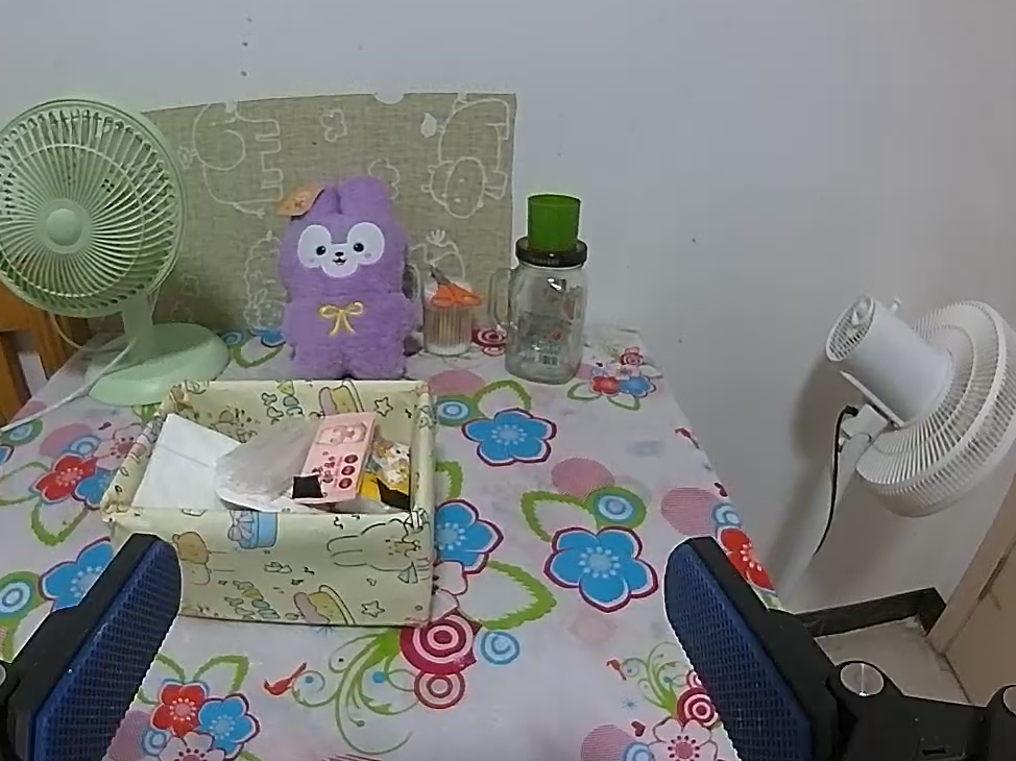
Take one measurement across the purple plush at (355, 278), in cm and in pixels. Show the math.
Actual size ≈ 12.8 cm
Edges: (283, 283), (402, 275)
Apparent size = sqrt((402 - 283)^2 + (283 - 275)^2) = 119 px
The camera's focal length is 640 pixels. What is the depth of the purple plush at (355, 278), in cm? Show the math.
Distance = focal length * actual size / apparent size = 640 * 12.8 / 119 = 68.8 cm
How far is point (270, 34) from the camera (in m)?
0.638
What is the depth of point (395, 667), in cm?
36.1
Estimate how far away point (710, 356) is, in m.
0.804
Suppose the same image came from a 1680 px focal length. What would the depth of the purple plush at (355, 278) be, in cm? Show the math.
Distance = focal length * actual size / apparent size = 1680 * 12.8 / 119 = 180.7 cm
